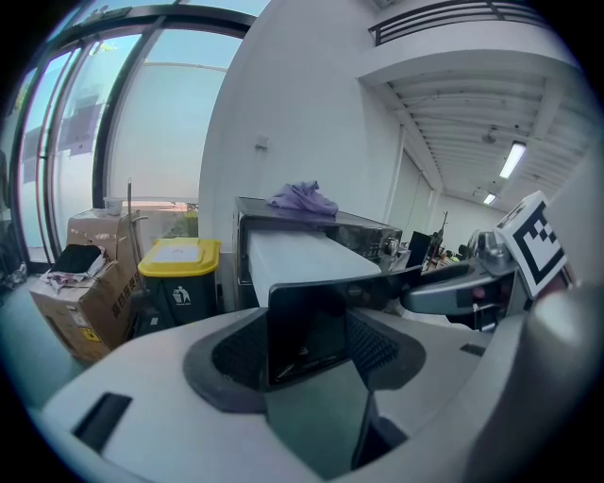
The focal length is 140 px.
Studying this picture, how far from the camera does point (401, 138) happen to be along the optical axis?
65.33 inches

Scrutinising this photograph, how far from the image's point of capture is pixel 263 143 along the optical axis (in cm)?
85.5

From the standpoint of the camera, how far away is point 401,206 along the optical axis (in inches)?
102.56

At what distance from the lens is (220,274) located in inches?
32.92

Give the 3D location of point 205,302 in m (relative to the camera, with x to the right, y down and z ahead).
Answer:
(-0.491, 0.312, 0.592)

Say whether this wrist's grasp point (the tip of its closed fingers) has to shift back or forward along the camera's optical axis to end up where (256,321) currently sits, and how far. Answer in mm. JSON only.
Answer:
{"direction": "back", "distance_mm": 40}

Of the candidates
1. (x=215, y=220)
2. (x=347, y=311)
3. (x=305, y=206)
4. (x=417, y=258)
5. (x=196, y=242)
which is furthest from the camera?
(x=417, y=258)

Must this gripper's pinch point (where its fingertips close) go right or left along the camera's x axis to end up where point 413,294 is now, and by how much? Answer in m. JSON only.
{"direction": "right", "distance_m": 0.110}

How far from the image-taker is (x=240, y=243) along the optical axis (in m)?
0.240

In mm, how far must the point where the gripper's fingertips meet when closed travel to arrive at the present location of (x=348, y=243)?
255

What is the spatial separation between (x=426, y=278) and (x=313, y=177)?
1.149 meters

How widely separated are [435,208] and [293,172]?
222.06 inches

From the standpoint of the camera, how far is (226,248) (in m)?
0.831

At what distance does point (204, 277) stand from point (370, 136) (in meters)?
1.992

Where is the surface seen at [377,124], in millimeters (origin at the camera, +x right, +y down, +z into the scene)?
(907, -1425, 1342)

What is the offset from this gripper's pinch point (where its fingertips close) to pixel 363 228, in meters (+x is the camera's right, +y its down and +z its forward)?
(0.149, -0.082, 0.246)

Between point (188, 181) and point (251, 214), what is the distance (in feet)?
3.564

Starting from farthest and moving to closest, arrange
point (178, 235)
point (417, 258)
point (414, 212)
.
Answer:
point (414, 212) > point (417, 258) > point (178, 235)

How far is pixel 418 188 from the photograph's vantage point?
9.606 ft

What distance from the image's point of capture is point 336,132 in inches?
43.61

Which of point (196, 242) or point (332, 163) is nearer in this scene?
point (196, 242)

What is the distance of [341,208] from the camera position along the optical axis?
143.1cm

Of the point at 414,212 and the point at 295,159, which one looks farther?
the point at 414,212

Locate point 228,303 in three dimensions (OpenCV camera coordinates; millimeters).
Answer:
(-553, 469, 929)

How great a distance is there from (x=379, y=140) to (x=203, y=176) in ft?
6.345

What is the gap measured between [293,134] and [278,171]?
314 millimetres

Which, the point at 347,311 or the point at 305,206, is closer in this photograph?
the point at 347,311
